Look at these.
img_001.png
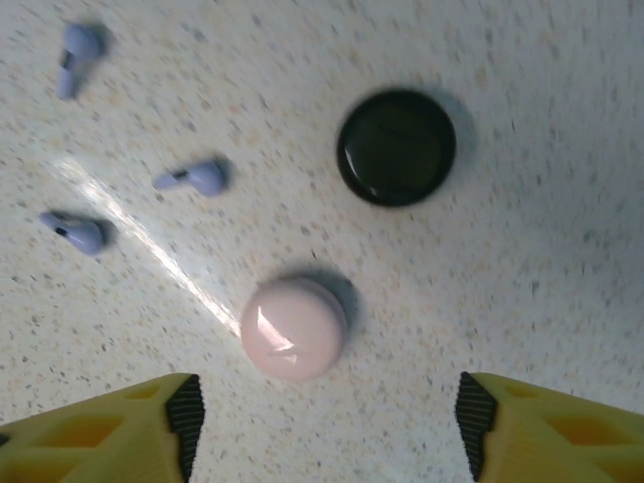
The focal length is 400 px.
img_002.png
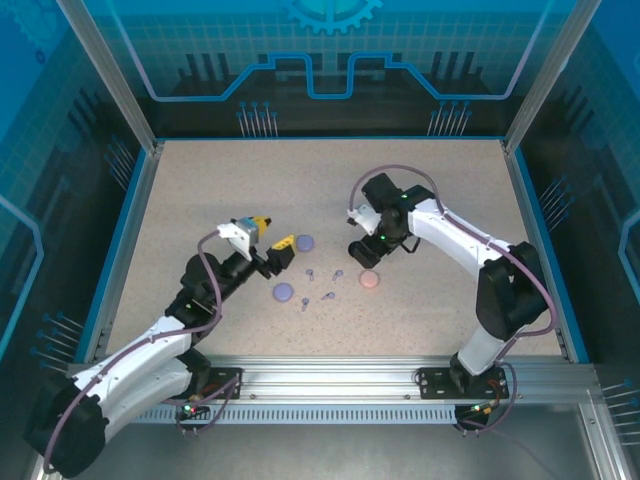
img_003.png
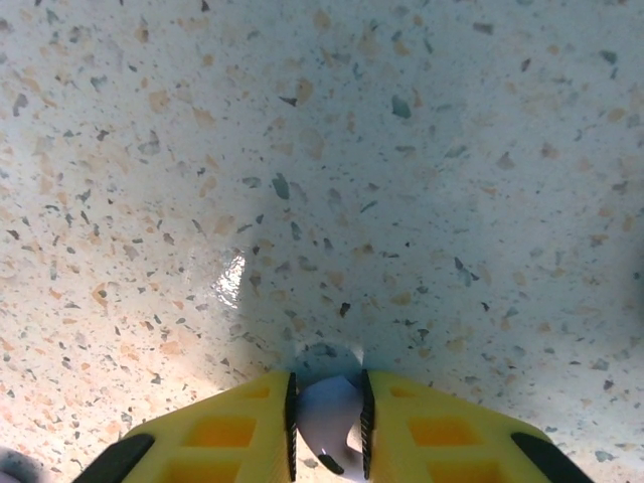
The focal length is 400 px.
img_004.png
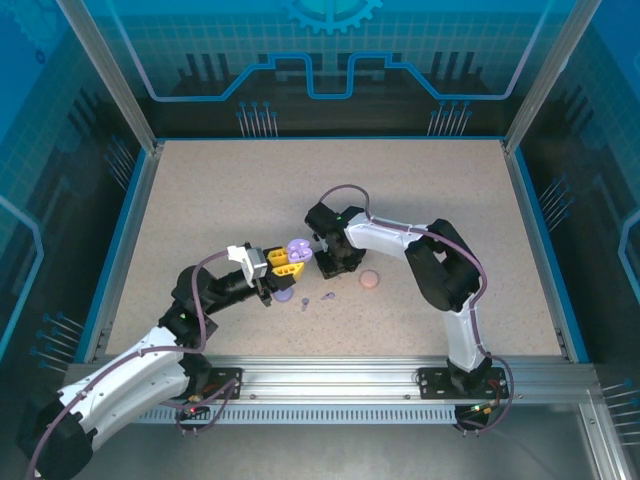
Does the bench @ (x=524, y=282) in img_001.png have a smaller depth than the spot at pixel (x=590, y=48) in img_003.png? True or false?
false
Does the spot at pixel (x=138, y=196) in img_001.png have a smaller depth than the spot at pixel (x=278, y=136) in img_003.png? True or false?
false
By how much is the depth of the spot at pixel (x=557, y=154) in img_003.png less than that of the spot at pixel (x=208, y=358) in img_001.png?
5.2 inches
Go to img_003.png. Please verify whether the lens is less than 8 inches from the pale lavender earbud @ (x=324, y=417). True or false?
true
